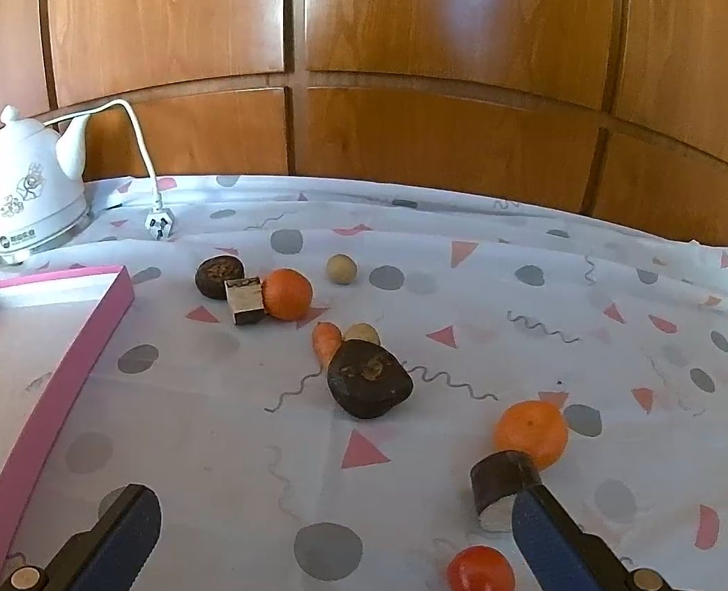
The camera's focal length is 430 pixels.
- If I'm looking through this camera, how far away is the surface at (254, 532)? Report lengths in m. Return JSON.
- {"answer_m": 0.171}
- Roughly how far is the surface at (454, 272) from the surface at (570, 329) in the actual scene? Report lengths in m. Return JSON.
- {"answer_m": 0.117}
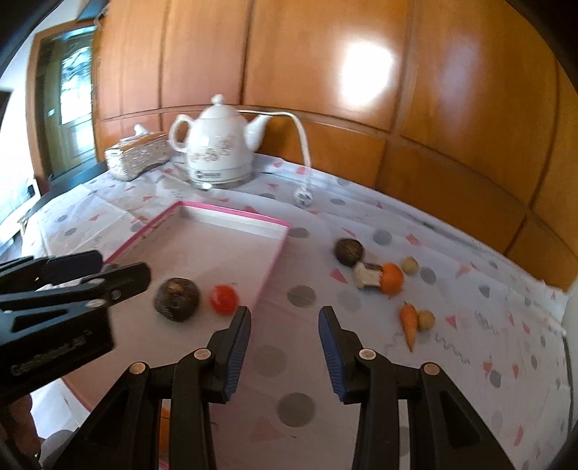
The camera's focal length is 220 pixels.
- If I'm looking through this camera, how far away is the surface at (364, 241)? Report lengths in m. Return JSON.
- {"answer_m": 0.333}
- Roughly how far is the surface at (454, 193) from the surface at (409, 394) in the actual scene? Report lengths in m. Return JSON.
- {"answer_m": 0.473}
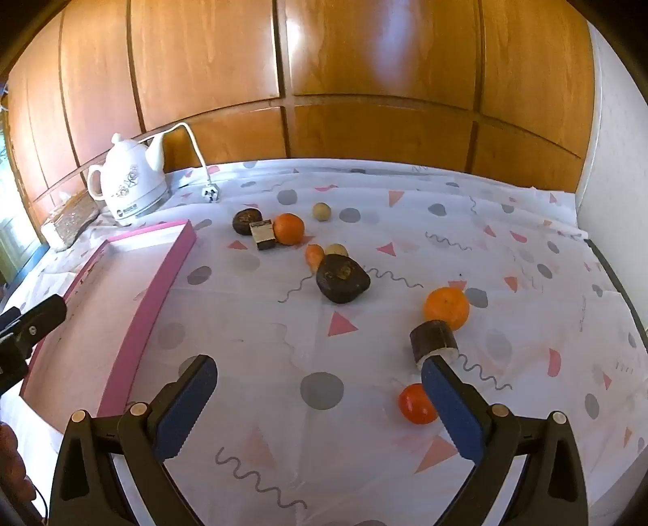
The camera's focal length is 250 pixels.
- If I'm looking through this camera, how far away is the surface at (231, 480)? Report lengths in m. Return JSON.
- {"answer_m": 0.116}
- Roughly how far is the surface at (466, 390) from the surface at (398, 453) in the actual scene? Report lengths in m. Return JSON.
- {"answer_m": 0.091}
